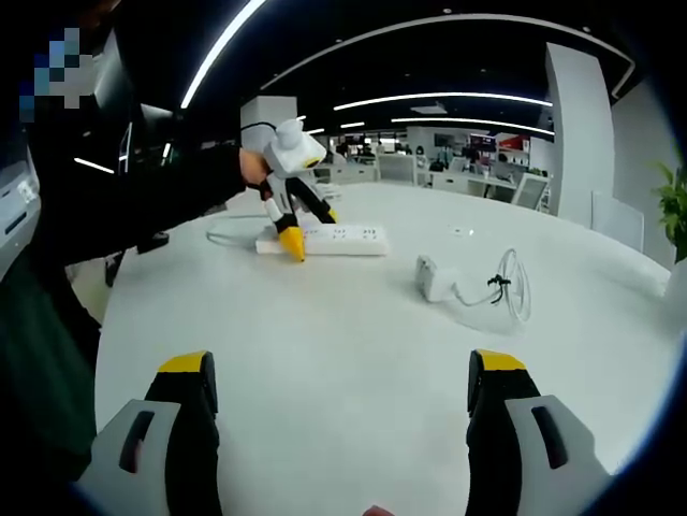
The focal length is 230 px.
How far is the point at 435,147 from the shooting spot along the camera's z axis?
4.35m

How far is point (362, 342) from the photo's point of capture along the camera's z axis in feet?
0.60

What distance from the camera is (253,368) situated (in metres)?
0.16

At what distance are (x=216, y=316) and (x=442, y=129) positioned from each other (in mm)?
5491

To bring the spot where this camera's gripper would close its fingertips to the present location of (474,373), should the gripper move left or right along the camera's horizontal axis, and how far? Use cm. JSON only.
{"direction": "right", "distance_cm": 5.0}

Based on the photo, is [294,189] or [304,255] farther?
[294,189]

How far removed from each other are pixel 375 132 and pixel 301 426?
5.73 metres

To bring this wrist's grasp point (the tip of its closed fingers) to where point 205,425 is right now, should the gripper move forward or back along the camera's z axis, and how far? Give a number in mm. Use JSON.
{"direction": "back", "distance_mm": 79}

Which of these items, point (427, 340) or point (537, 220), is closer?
point (427, 340)

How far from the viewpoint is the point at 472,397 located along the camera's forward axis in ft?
0.24

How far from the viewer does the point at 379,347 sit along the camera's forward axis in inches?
6.92

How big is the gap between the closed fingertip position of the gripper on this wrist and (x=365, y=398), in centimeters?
4.1

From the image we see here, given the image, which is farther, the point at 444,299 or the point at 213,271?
the point at 213,271

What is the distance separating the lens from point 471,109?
380.6 cm

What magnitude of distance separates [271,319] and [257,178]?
218mm

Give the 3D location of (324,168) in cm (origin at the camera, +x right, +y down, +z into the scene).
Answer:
(-28.6, -137.3, 329.8)

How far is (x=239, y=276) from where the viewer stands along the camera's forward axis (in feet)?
0.96

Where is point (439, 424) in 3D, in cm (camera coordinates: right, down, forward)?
(6.1, 10.6, 10.6)

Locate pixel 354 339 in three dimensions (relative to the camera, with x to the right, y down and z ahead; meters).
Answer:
(0.010, 0.070, 0.187)

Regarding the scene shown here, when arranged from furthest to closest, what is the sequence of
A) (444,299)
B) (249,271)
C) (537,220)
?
(537,220) > (249,271) > (444,299)

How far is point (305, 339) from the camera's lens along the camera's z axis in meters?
0.19

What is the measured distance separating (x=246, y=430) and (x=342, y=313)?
0.468 ft

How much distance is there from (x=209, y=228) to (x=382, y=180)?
2.19 m

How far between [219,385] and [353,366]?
0.11 m

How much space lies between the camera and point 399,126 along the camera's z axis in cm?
463.0

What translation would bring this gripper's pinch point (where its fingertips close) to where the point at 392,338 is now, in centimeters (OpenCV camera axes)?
(3.1, 1.4, 5.7)

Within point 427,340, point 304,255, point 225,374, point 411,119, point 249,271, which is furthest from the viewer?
point 411,119
